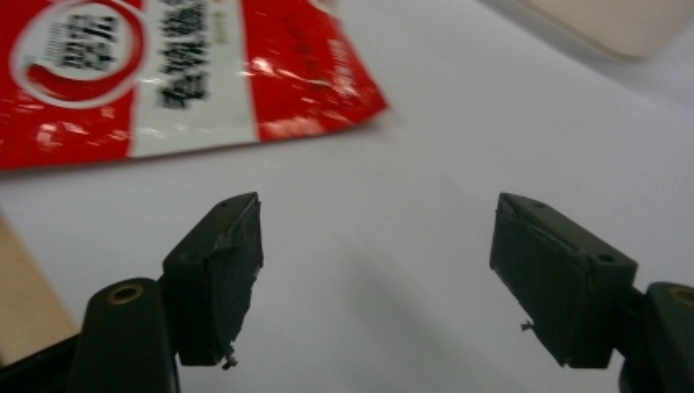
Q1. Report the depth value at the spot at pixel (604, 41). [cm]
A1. 22.8 centimetres

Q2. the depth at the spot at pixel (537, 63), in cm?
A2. 22.3 centimetres

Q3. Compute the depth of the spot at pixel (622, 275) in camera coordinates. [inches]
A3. 2.5 inches

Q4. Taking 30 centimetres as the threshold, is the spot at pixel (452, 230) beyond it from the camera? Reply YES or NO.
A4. NO

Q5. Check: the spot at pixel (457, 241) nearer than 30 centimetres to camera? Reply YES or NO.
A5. YES

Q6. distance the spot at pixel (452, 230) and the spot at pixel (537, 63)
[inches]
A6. 5.3 inches

